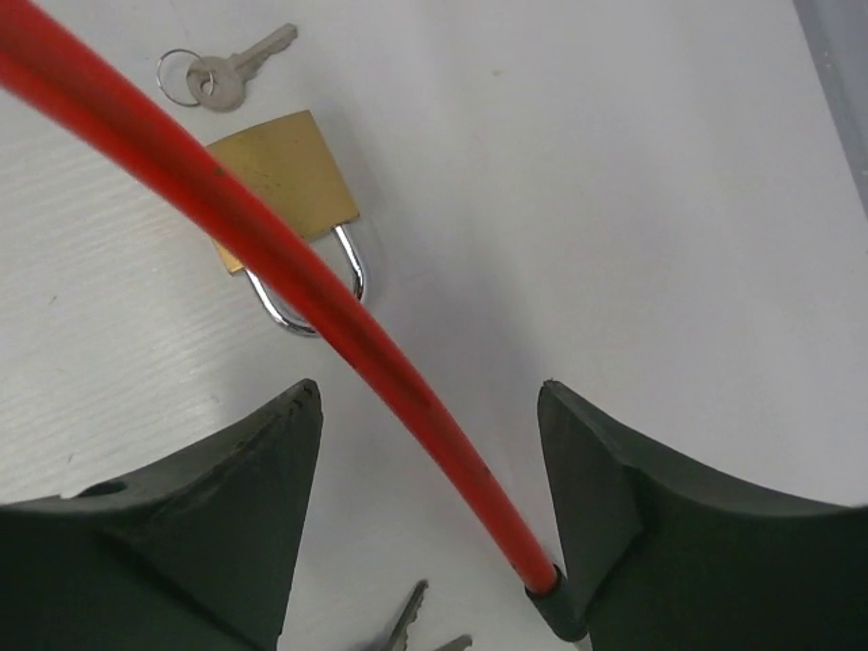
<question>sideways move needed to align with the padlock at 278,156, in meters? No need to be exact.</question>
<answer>Left by 0.05 meters</answer>
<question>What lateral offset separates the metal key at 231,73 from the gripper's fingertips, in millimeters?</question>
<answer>Left by 69 millimeters</answer>
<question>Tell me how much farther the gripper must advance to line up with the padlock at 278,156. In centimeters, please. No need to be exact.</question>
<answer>Around 7 centimeters</answer>
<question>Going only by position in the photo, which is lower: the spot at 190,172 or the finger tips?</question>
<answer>The finger tips</answer>
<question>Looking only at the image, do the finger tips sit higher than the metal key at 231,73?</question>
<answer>No</answer>
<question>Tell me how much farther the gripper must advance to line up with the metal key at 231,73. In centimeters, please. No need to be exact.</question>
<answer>Around 10 centimeters</answer>
